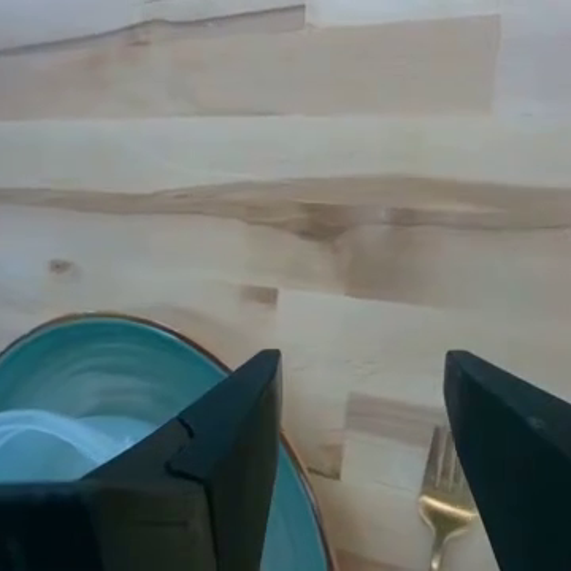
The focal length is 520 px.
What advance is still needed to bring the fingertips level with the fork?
Something like 81 millimeters.
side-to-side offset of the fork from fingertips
Close to 43 millimeters right.
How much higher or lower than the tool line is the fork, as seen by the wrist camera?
Nudge it 116 millimeters down.
